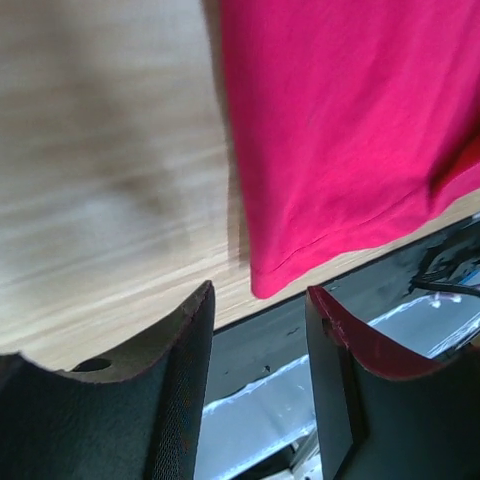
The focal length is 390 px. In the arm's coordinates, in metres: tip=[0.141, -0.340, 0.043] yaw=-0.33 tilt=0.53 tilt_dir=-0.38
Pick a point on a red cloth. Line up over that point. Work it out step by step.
Red cloth: pixel (375, 110)
Going straight down, the gripper lands at: (225, 235)
Gap right in the picture ≈ 0.065 m
Gap up in the picture ≈ 0.042 m
Picture right, in the arm's axes = (cos(yaw), sin(yaw)) = (cos(-0.33), sin(-0.33)) = (0.946, -0.324)
Picture up, in the arm's axes = (-sin(yaw), cos(yaw)) = (0.324, 0.946)
Move = gap right × picture right + gap up × picture up = 0.065 × (0.946, -0.324) + 0.042 × (0.324, 0.946) = (0.075, 0.019) m
Target = tip + move = (0.141, -0.340) + (0.075, 0.019) = (0.216, -0.321) m
Distance to move = √(0.075² + 0.019²) = 0.077 m
Lined up before moving (within 0.02 m)? 0.077 ≥ 0.02, so no
